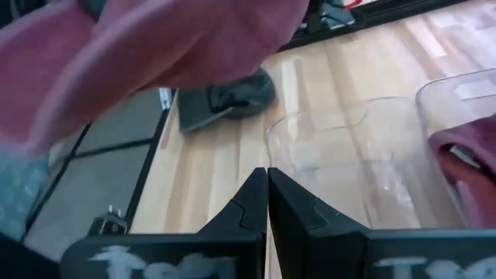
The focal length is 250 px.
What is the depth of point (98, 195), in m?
1.748
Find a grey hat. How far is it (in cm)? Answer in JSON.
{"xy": [236, 100], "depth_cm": 46.5}
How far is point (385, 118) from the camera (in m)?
0.392
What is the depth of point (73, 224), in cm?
164.9
